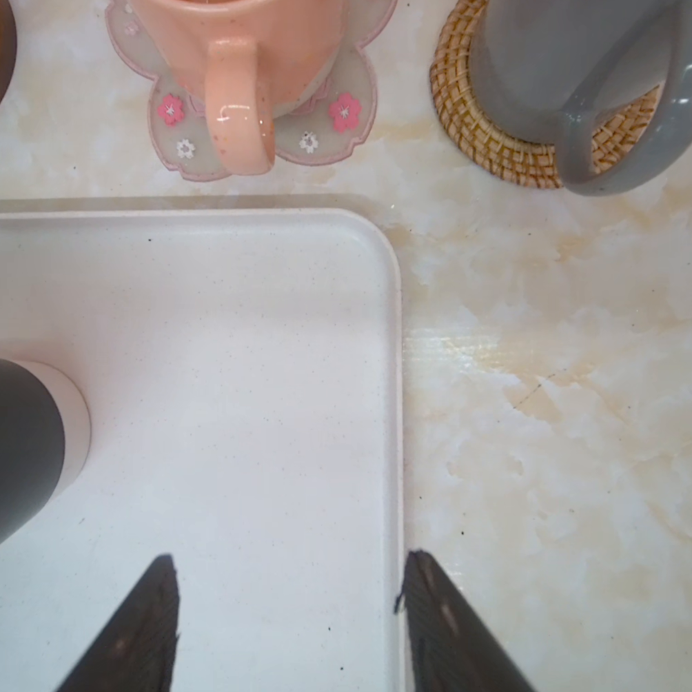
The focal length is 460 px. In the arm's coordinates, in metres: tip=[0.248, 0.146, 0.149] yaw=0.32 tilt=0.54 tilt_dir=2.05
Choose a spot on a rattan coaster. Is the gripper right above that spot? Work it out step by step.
Rattan coaster: at (520, 160)
Spot straight below the gripper: (310, 445)
Error right in the picture: about 0.103 m
Error up in the picture: about 0.129 m
Picture right, in the arm's axes = (cos(yaw), sin(yaw)) = (cos(0.32), sin(0.32)) = (0.949, 0.315)
Picture up, in the arm's axes = (-sin(yaw), cos(yaw)) = (-0.315, 0.949)
Move = error right * picture right + error up * picture up = 0.103 * (0.949, 0.315) + 0.129 * (-0.315, 0.949) = (0.057, 0.155) m
Target = tip + move = (0.248, 0.146) + (0.057, 0.155) = (0.305, 0.301) m
Distance to move = sqrt(0.057^2 + 0.155^2) = 0.165 m
Lined up (within 0.02 m)? 0.165 >= 0.02, so no
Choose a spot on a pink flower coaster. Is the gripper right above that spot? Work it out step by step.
Pink flower coaster: at (317, 134)
Spot straight below the gripper: (310, 445)
Error right in the picture: about 0.005 m
Error up in the picture: about 0.146 m
Picture right, in the arm's axes = (cos(yaw), sin(yaw)) = (cos(0.32), sin(0.32)) = (0.949, 0.315)
Picture up, in the arm's axes = (-sin(yaw), cos(yaw)) = (-0.315, 0.949)
Move = error right * picture right + error up * picture up = 0.005 * (0.949, 0.315) + 0.146 * (-0.315, 0.949) = (-0.041, 0.140) m
Target = tip + move = (0.248, 0.146) + (-0.041, 0.140) = (0.207, 0.286) m
Distance to move = sqrt((-0.041)^2 + 0.140^2) = 0.146 m
Lined up (within 0.02 m)? 0.146 >= 0.02, so no
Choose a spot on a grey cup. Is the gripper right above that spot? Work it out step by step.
Grey cup: at (616, 8)
Spot straight below the gripper: (310, 445)
Error right in the picture: about 0.097 m
Error up in the picture: about 0.139 m
Picture right, in the arm's axes = (cos(yaw), sin(yaw)) = (cos(0.32), sin(0.32)) = (0.949, 0.315)
Picture up, in the arm's axes = (-sin(yaw), cos(yaw)) = (-0.315, 0.949)
Move = error right * picture right + error up * picture up = 0.097 * (0.949, 0.315) + 0.139 * (-0.315, 0.949) = (0.048, 0.162) m
Target = tip + move = (0.248, 0.146) + (0.048, 0.162) = (0.296, 0.308) m
Distance to move = sqrt(0.048^2 + 0.162^2) = 0.169 m
Lined up (within 0.02 m)? 0.169 >= 0.02, so no
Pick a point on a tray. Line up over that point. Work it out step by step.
Tray: at (221, 327)
Spot straight below the gripper: (310, 445)
Error right in the picture: about -0.044 m
Error up in the picture: about 0.055 m
Picture right, in the arm's axes = (cos(yaw), sin(yaw)) = (cos(0.32), sin(0.32)) = (0.949, 0.315)
Picture up, in the arm's axes = (-sin(yaw), cos(yaw)) = (-0.315, 0.949)
Move = error right * picture right + error up * picture up = -0.044 * (0.949, 0.315) + 0.055 * (-0.315, 0.949) = (-0.059, 0.038) m
Target = tip + move = (0.248, 0.146) + (-0.059, 0.038) = (0.189, 0.184) m
Distance to move = sqrt((-0.059)^2 + 0.038^2) = 0.070 m
Lined up already (within 0.02 m)? 0.070 >= 0.02, so no
